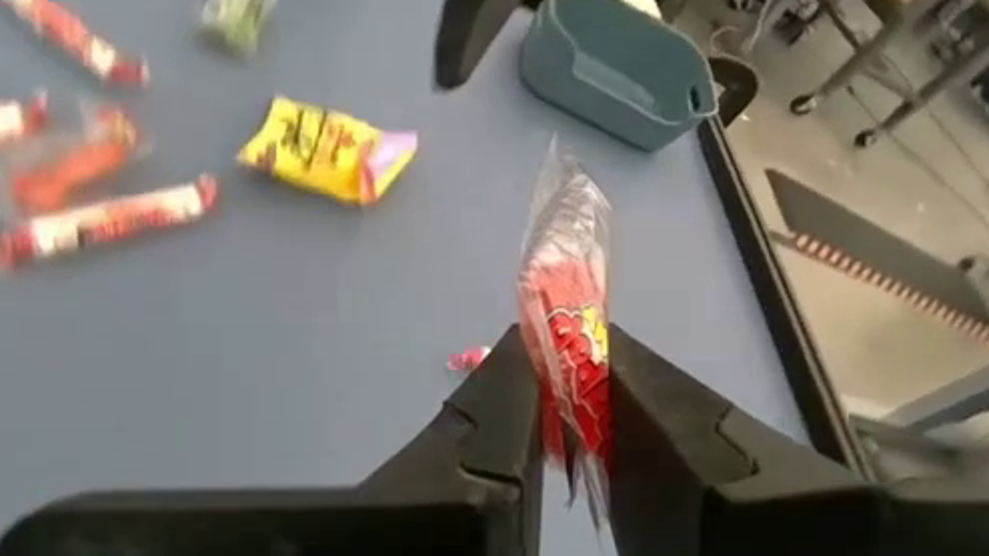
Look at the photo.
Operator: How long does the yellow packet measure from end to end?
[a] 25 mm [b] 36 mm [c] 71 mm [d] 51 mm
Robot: c
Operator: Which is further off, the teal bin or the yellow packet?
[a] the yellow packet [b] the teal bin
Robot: b
